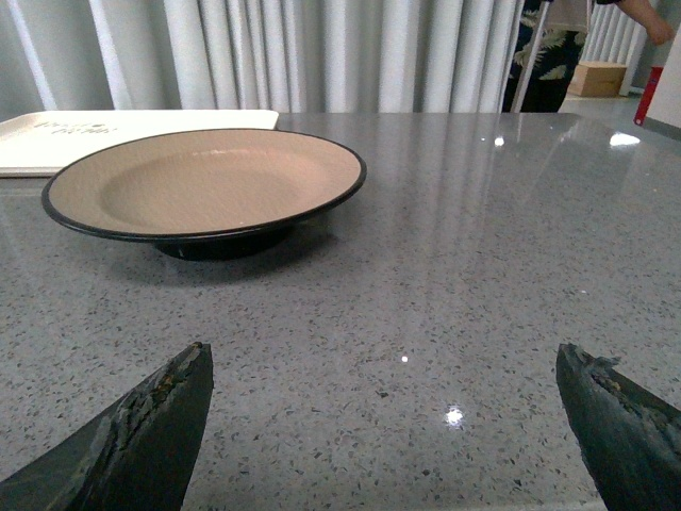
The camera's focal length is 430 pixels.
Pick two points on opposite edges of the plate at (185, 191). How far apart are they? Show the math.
True span ≈ 20.3 cm
Edges: (43, 193), (352, 193)
Span in pixels = 352 - 43 = 309 px
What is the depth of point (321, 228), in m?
0.340
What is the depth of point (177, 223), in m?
0.316
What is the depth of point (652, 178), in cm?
44.8
